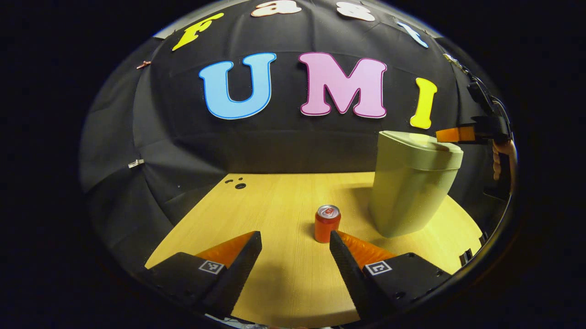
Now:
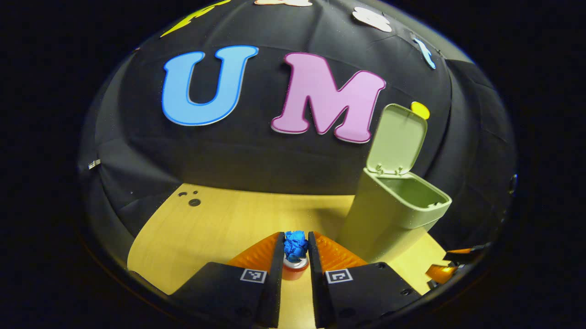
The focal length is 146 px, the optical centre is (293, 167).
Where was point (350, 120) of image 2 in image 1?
[364, 99]
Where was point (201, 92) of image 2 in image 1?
[239, 92]
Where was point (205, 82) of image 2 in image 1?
[240, 84]
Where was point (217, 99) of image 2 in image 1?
[253, 96]
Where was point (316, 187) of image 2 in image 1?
[347, 163]
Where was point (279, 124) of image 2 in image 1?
[307, 109]
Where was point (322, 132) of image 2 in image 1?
[343, 111]
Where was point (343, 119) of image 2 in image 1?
[358, 100]
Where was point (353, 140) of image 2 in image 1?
[371, 115]
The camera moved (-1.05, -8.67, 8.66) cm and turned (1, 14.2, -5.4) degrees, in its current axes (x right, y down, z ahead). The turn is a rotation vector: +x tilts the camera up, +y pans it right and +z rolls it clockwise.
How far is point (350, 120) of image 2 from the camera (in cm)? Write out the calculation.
Match in image 1: (364, 99)
Lens distortion: too large to triangulate
Depth ~ 43.3 cm
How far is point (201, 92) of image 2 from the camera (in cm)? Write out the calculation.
Match in image 1: (239, 92)
Lens distortion: too large to triangulate
Depth ~ 33.6 cm
